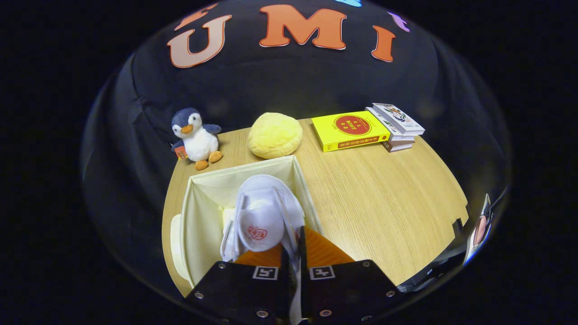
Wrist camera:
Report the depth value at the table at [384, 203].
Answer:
0.345 meters.
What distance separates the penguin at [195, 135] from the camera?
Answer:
0.370 meters.
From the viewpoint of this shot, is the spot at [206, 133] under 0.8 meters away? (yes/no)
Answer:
Yes.
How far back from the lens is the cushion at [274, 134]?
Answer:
0.374 meters.
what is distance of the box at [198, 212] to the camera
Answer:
0.217 meters.
